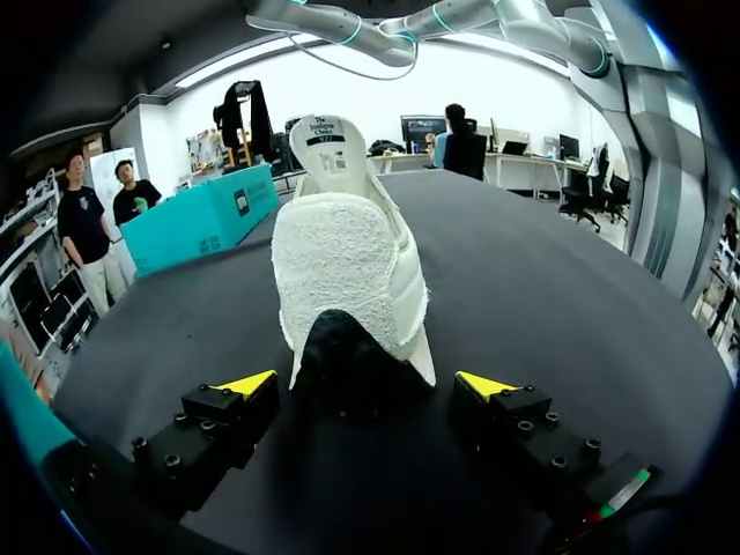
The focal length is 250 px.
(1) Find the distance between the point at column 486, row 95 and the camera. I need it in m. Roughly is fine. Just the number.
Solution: 2.4
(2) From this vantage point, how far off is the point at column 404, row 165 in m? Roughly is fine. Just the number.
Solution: 2.6
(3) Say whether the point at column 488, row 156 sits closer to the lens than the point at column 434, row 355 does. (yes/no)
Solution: No.
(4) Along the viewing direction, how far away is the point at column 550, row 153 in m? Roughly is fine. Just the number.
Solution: 2.6
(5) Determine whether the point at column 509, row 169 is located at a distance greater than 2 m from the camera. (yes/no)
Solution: Yes.
